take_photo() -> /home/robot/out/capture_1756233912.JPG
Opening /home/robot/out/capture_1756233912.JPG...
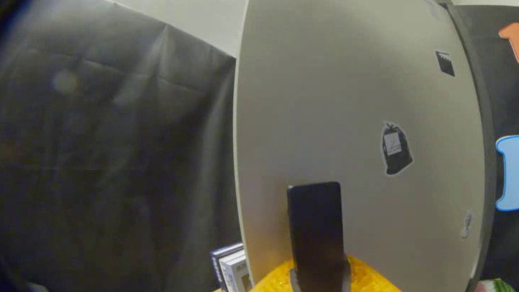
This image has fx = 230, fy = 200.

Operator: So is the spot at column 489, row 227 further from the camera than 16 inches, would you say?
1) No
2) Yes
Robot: 1
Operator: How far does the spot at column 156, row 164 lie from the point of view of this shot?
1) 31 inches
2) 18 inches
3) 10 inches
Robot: 1
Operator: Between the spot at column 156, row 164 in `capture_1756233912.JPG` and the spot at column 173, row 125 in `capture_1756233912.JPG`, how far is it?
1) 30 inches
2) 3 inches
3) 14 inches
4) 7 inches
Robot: 4
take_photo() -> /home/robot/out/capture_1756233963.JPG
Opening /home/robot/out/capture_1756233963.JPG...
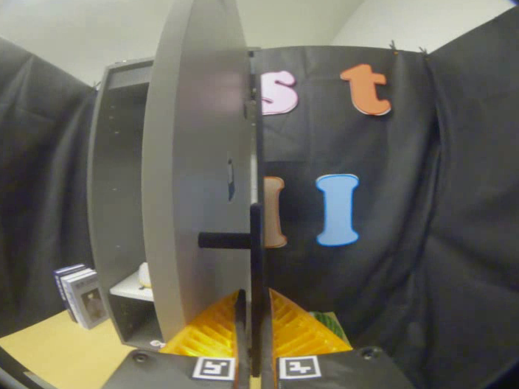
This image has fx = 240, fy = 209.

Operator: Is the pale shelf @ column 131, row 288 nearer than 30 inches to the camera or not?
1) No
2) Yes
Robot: 2
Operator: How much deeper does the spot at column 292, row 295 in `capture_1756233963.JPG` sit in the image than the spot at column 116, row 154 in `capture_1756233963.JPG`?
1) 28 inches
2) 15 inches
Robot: 2
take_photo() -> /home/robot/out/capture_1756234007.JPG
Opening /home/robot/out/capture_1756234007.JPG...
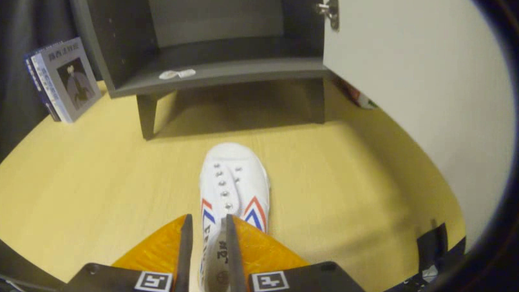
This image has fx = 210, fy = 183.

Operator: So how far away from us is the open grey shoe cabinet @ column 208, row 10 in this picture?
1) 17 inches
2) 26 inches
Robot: 1
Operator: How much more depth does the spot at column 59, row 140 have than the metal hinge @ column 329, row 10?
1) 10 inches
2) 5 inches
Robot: 2
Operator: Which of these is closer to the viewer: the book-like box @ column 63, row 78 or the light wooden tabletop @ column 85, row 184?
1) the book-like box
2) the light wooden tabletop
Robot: 2
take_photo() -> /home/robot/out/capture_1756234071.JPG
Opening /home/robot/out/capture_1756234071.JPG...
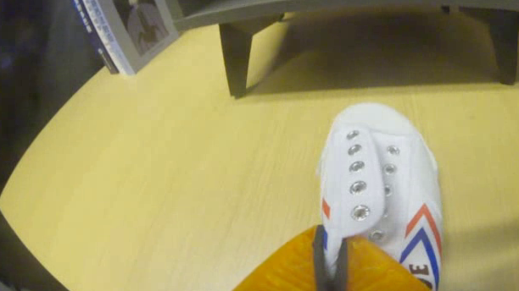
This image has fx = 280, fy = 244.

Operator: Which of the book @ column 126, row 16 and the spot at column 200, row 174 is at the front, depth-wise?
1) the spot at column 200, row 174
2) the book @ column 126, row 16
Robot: 1
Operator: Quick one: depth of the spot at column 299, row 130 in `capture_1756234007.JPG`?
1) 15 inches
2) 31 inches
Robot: 1
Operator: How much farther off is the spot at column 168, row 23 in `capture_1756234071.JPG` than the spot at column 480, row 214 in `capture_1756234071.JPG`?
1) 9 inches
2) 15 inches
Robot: 2
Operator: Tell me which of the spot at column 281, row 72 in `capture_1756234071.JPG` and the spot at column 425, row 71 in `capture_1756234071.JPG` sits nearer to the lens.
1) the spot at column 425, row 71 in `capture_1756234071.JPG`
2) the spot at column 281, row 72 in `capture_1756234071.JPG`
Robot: 1
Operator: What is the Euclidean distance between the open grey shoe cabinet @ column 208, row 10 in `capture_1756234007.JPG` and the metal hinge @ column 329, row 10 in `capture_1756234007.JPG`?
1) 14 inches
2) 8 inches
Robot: 1
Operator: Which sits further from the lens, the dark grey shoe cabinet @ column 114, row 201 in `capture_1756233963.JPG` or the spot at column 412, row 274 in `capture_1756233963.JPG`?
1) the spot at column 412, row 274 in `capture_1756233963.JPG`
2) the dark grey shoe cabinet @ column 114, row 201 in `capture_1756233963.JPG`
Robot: 1
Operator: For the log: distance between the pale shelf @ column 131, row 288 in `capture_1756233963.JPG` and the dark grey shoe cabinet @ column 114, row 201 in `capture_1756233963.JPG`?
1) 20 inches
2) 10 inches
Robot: 2
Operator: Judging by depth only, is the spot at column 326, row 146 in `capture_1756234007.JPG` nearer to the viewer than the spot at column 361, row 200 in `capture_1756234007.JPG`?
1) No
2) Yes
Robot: 1
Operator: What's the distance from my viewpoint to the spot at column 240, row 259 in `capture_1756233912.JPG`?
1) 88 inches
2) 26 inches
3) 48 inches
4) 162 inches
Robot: 2
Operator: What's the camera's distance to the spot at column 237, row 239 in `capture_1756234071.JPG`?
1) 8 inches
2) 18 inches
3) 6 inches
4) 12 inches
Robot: 1
